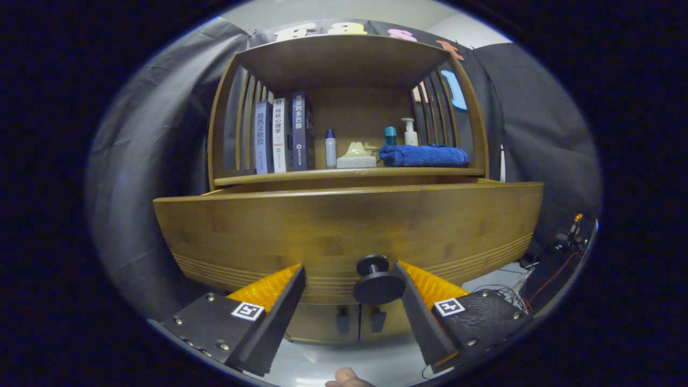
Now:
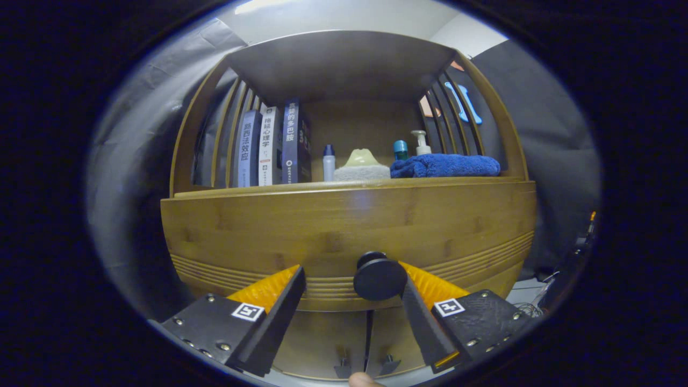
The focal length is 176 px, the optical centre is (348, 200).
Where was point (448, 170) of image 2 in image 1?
[419, 159]
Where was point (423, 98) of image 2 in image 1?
[416, 87]
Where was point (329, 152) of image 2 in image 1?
[330, 135]
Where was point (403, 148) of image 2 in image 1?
[392, 133]
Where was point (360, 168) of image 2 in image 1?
[355, 158]
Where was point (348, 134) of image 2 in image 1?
[347, 118]
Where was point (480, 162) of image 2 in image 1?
[447, 154]
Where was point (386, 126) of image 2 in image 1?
[381, 111]
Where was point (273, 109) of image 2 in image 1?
[282, 101]
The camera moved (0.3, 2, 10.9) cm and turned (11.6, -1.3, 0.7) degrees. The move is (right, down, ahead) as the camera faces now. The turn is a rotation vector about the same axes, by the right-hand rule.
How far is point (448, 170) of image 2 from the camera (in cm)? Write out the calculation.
In image 1: (419, 159)
Lens distortion: too large to triangulate
Depth ≈ 21.9 cm
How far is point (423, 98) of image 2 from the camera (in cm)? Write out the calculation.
In image 1: (416, 87)
Lens distortion: too large to triangulate
Depth ≈ 46.9 cm
